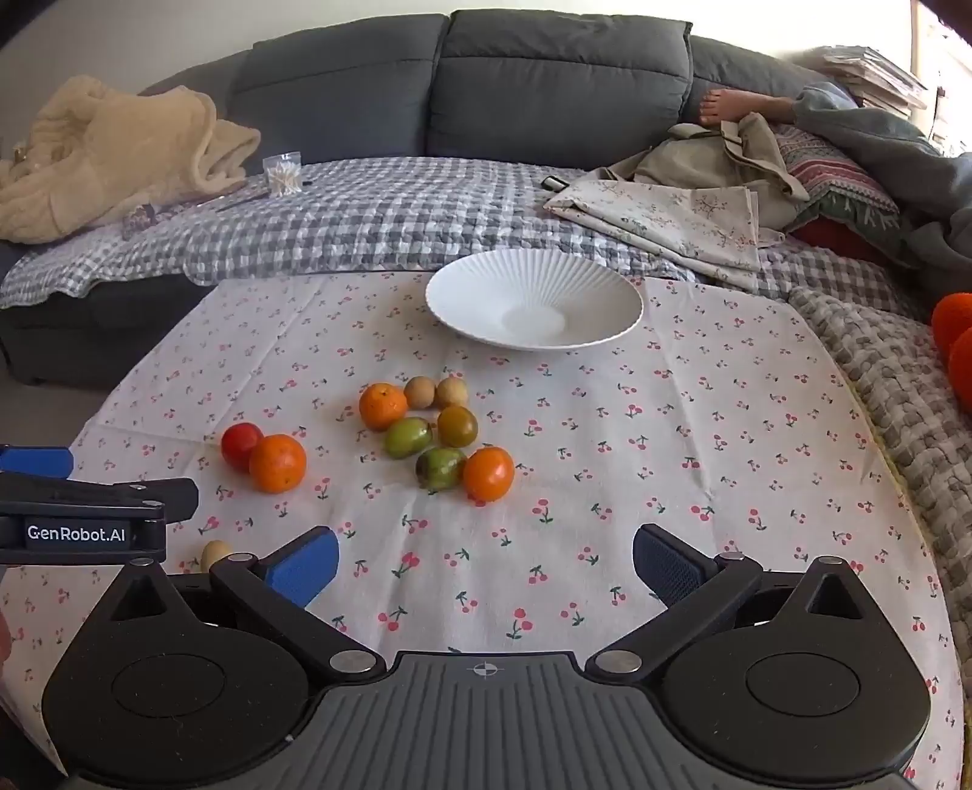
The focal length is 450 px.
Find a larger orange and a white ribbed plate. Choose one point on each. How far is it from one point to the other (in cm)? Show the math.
Larger orange: at (383, 404), depth ≈ 33.8 cm
White ribbed plate: at (528, 300), depth ≈ 49.2 cm
Gap across the image ≈ 17.4 cm
Depth gap = 49.2 - 33.8 = 15.4 cm
Straight-line distance = √(gap across the image² + depth gap²) = √(17.4² + 15.4²) = 23.2 cm
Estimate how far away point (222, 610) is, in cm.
7.6
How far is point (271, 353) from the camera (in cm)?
43.7
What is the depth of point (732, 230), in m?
0.555
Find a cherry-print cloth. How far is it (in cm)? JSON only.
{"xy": [717, 423], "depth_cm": 35.8}
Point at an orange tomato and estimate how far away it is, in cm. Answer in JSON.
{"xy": [278, 459], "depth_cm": 29.0}
